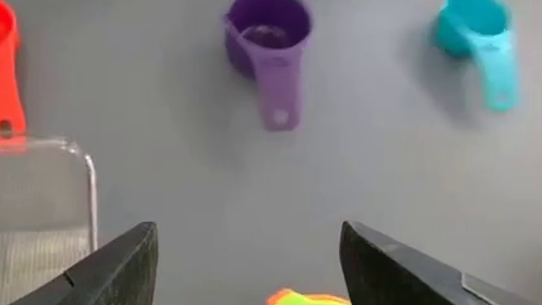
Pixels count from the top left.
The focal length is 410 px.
Taking depth into account, the surface at (197,258) and the surface at (196,177) are 6.6 cm apart.
The surface at (540,218) sits 35.7 cm from the camera.
For the surface at (197,258) versus the surface at (530,149), closer to the camera is the surface at (197,258).
Taking depth into account, the surface at (385,90) and the surface at (530,149) are 13.6 cm apart.
Between the surface at (540,218) and the surface at (246,156), the distance is 24.5 cm.
